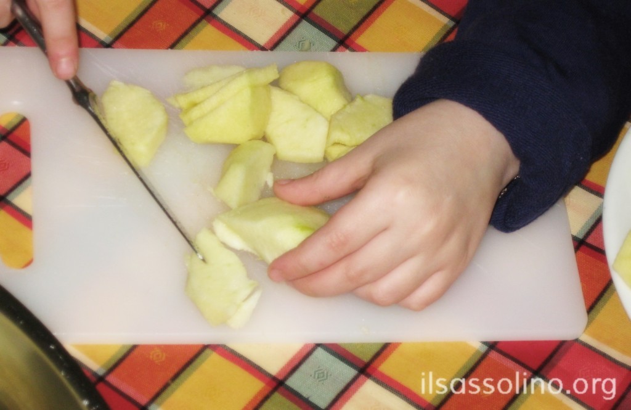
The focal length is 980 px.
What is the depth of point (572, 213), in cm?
47.8
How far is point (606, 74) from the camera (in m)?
0.446
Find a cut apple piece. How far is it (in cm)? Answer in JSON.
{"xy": [268, 227], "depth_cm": 42.6}
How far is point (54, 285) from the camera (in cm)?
44.6
